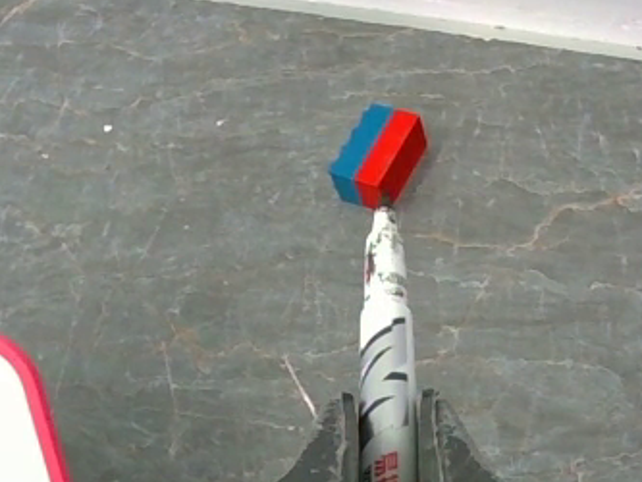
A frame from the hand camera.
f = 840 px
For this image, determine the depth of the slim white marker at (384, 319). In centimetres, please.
15.3

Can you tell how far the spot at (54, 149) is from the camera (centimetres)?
70.7

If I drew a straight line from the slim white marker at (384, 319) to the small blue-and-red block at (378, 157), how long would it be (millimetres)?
418

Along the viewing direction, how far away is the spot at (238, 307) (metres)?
0.568

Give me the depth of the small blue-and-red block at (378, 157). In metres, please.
0.565

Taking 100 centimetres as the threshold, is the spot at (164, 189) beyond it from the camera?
nope

